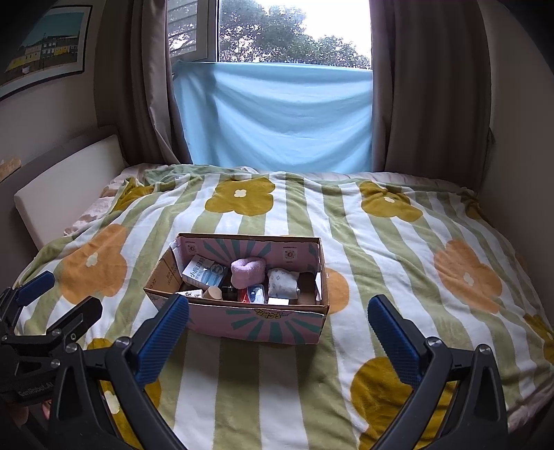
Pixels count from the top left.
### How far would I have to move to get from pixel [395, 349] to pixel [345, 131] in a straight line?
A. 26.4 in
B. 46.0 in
B

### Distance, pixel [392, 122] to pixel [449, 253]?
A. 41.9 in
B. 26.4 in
B

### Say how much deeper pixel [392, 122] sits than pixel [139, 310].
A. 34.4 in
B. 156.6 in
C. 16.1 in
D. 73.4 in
C

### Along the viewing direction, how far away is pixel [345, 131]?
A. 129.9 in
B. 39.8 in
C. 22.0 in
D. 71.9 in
B

